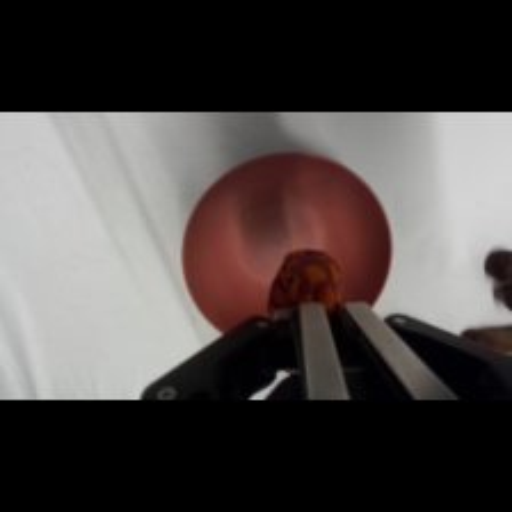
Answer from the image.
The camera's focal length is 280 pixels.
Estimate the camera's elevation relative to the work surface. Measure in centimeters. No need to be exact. The camera is at 28 cm.
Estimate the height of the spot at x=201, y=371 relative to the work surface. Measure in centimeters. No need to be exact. It's 21 cm up.
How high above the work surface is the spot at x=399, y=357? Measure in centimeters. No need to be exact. Its height is 21 cm.
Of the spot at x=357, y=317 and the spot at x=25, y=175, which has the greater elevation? It's the spot at x=357, y=317.
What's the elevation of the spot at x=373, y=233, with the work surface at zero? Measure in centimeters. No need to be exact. It's 5 cm up.
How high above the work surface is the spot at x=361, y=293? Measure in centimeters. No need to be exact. Its height is 5 cm.
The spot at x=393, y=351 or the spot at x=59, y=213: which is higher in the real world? The spot at x=393, y=351 is higher.
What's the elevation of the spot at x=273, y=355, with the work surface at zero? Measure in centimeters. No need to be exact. Its height is 18 cm.
